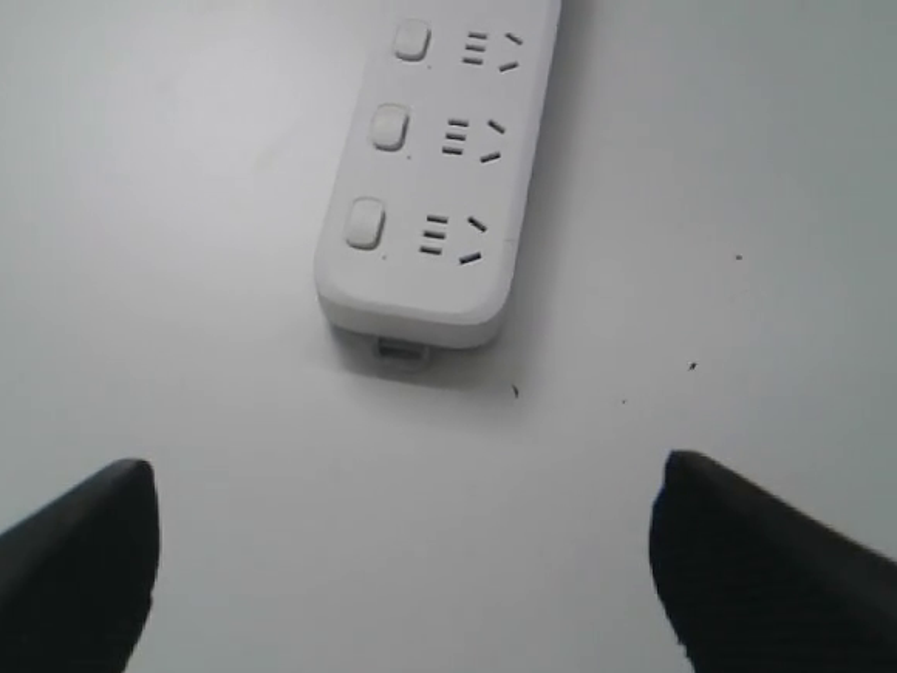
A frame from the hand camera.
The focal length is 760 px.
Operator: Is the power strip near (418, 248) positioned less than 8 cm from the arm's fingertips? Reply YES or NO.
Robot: NO
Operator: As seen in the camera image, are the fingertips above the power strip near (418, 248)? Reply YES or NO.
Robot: NO
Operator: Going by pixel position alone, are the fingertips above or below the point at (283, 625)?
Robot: above
